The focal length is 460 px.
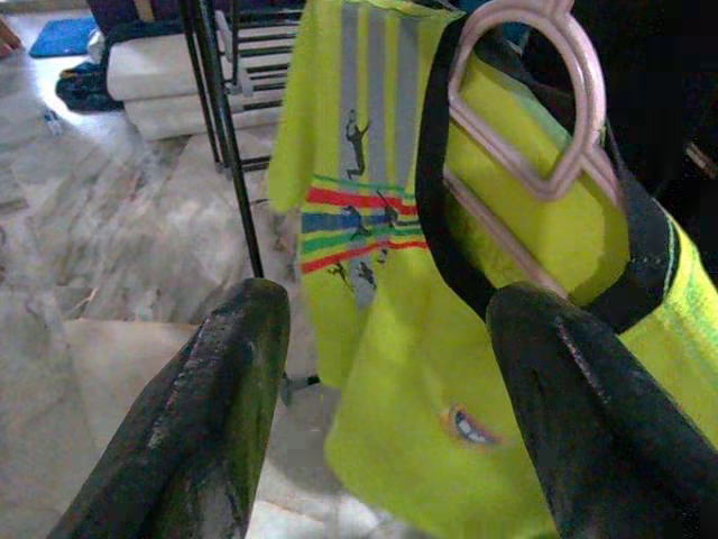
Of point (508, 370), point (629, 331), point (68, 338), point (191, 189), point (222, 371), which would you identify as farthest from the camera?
point (191, 189)

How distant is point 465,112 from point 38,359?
3.195ft

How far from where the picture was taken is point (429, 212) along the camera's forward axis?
9.01 inches

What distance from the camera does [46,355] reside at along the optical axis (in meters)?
0.876

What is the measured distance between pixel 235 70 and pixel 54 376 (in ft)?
2.141

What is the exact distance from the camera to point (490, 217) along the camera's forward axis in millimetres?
210

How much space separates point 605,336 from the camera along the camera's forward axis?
70 mm

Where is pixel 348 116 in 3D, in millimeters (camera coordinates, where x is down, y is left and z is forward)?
(-94, 7, 279)

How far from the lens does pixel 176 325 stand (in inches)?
36.59

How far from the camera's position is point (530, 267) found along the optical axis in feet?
0.666

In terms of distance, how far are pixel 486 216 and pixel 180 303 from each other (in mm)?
880

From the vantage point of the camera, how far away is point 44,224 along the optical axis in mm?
1113

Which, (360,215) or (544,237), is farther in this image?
(360,215)

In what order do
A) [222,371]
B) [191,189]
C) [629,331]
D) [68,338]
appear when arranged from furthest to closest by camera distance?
[191,189] → [68,338] → [629,331] → [222,371]

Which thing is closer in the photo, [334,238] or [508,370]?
[508,370]

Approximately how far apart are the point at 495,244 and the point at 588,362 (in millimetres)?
154

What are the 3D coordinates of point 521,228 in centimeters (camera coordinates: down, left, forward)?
(-1.8, -7.1, 20.0)

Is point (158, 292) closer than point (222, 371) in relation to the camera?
No

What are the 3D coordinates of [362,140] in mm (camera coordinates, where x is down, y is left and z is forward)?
(-79, -2, 280)

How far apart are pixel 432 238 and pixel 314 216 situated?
0.510 ft

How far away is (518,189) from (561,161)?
2.3cm

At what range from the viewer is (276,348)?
88 millimetres

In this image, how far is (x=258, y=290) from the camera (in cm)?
9.0
